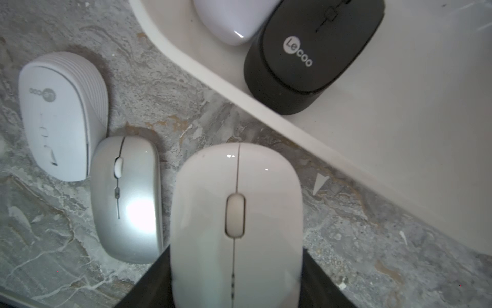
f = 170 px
[INFO] the silver mouse at (x=125, y=174) real width: 5.8 cm
[INFO] the silver mouse at (x=125, y=174) distance from the white mouse at (x=236, y=209): 11.2 cm
[INFO] distance from camera to the white mouse at (x=236, y=209): 7.0 cm
[INFO] the silver mouse at (x=125, y=174) depth estimate: 13.9 cm
[INFO] the silver mouse at (x=125, y=174) end-to-end length: 10.7 cm
